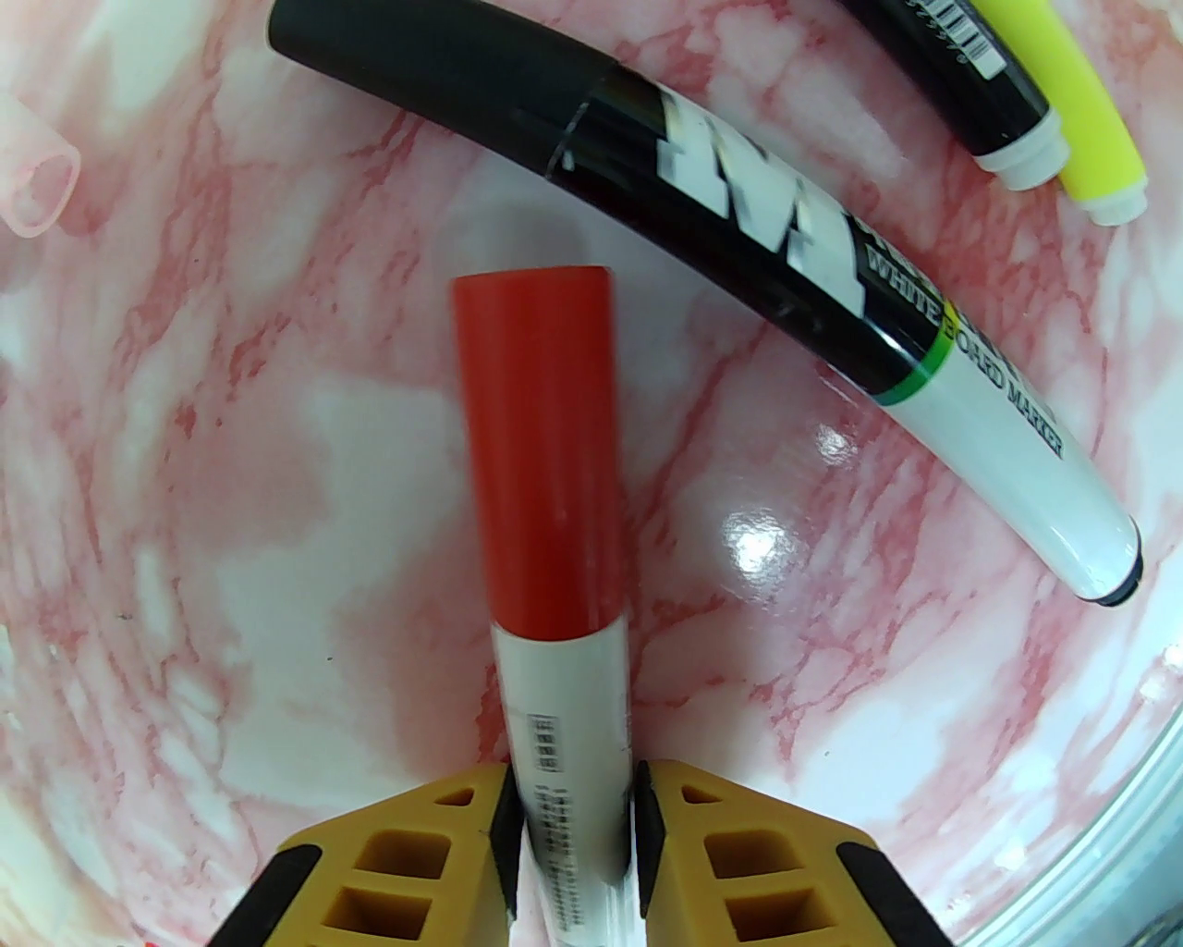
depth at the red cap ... 2 in.
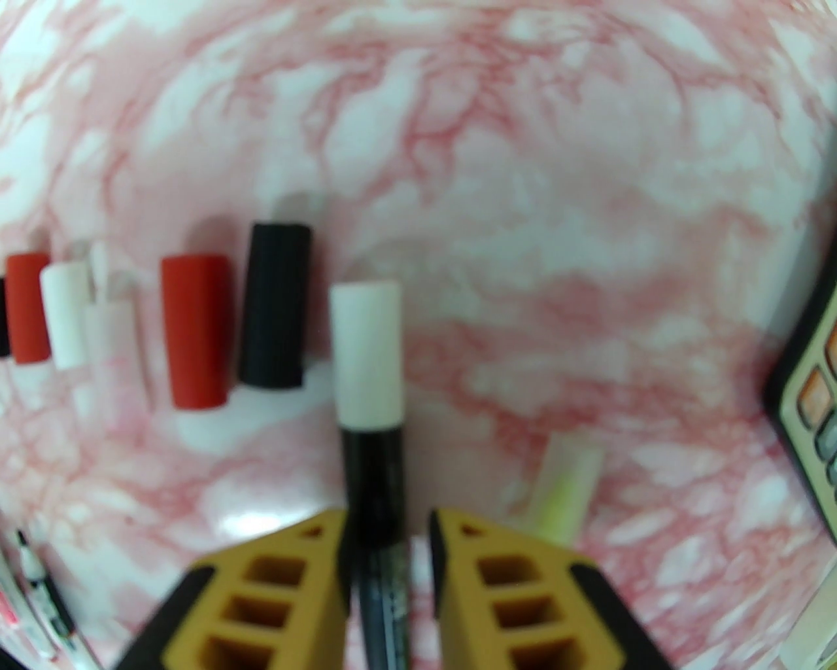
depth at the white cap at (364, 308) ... 4 in.
